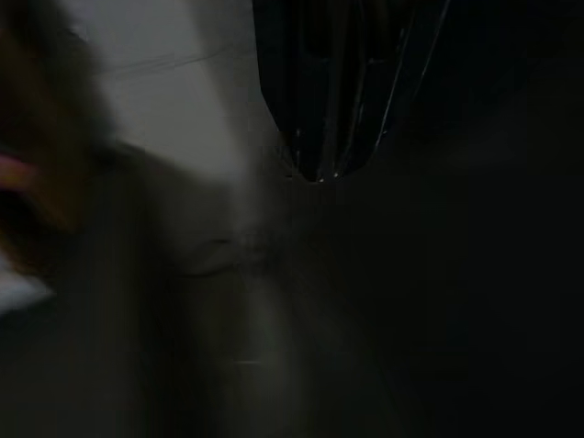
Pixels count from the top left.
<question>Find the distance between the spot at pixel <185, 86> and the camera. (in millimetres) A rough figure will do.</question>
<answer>Roughly 842 mm.</answer>
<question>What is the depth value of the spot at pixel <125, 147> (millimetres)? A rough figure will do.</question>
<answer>Roughly 888 mm.</answer>
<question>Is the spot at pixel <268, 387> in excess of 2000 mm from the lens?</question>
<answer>No.</answer>
